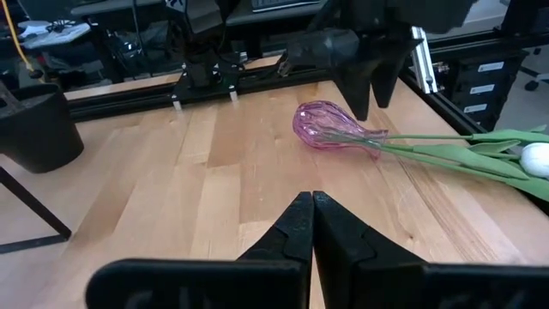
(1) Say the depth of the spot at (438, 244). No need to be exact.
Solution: 24 cm
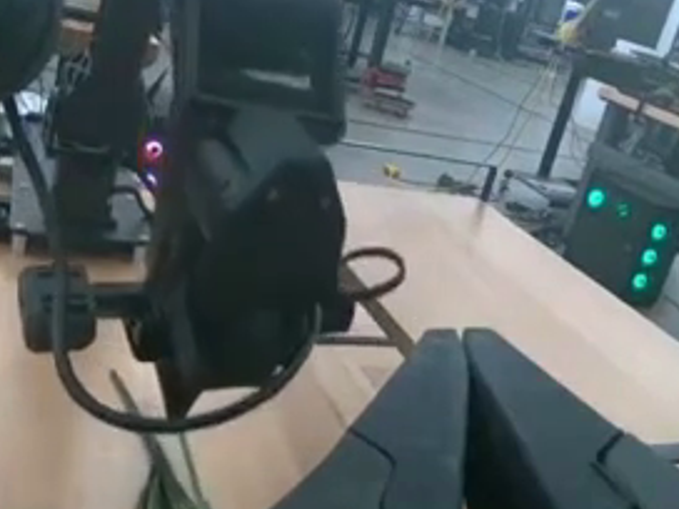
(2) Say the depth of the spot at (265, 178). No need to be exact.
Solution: 34 cm
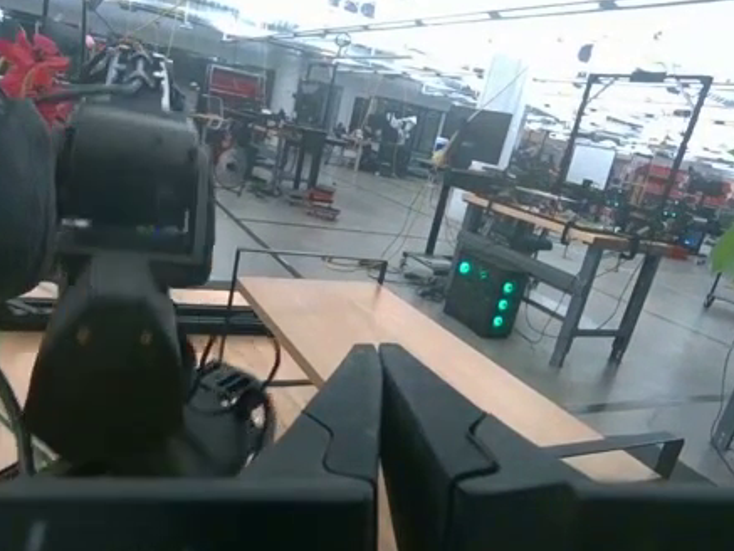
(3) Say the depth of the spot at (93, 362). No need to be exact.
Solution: 21 cm
